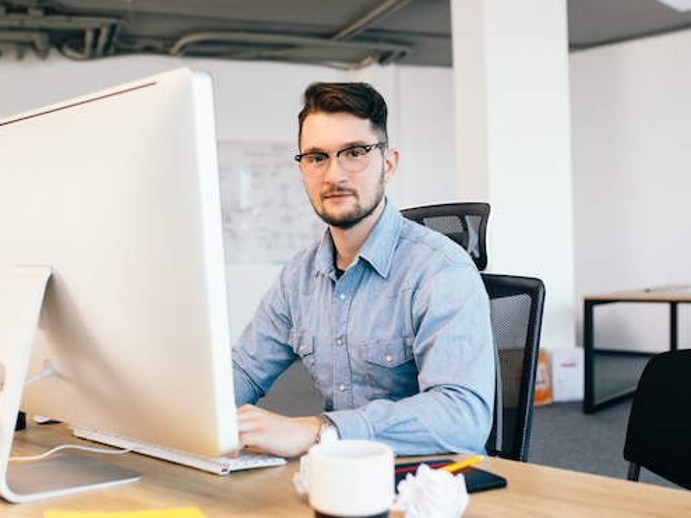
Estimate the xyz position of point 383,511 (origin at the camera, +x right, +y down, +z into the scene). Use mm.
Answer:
(38, 255, 789)

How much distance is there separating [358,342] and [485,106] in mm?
3444

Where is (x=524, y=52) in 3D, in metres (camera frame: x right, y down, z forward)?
(1.07, -1.24, 4.73)

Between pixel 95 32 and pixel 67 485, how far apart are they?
506 cm

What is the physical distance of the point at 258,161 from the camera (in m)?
6.42

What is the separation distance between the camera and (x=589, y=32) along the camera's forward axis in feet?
20.7

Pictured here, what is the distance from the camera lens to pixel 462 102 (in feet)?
15.9

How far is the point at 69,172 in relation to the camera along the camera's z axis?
984mm

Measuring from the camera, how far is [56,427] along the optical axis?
4.73 ft

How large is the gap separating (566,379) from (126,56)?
13.3 ft

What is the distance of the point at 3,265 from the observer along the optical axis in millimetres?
1121

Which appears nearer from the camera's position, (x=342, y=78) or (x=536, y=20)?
(x=536, y=20)

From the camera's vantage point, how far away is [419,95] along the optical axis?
6.96m

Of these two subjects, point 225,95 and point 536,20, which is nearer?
point 536,20

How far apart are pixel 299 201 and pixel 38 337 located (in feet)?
18.2

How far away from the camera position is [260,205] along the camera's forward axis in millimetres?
6429

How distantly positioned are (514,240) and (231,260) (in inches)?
99.4

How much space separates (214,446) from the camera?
0.89 metres

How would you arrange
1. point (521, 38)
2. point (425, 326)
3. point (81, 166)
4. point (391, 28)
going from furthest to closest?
point (391, 28), point (521, 38), point (425, 326), point (81, 166)

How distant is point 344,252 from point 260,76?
5210 mm

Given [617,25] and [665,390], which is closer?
[665,390]

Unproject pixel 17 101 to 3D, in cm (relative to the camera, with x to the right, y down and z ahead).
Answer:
(-244, -117, 570)

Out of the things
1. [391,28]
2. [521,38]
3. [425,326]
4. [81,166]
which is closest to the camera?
[81,166]
